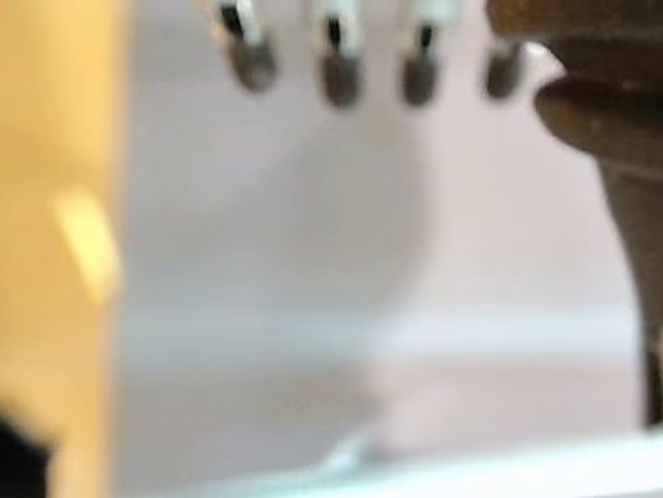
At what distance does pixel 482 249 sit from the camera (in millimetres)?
657

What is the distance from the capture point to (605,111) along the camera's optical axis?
0.070m

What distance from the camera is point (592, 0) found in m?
0.059

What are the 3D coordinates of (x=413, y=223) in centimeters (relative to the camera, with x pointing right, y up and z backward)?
(10.2, 3.3, -65.9)

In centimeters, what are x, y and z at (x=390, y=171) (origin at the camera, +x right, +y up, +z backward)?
(7.4, 9.8, -66.3)

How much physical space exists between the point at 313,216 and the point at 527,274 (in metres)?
0.272

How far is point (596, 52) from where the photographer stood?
2.71 inches

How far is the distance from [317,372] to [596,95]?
0.605 meters

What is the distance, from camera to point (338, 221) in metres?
0.660

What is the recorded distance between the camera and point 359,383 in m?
0.649

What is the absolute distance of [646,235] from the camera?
0.310 ft

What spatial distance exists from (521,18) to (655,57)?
0.061 ft

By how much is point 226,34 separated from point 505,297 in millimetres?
561

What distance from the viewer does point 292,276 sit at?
2.153ft

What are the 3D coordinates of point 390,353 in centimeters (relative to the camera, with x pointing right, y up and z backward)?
(7.1, -12.3, -65.1)

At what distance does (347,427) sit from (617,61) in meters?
0.623

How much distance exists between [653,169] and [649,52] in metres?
0.017

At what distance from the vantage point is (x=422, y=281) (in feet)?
2.150
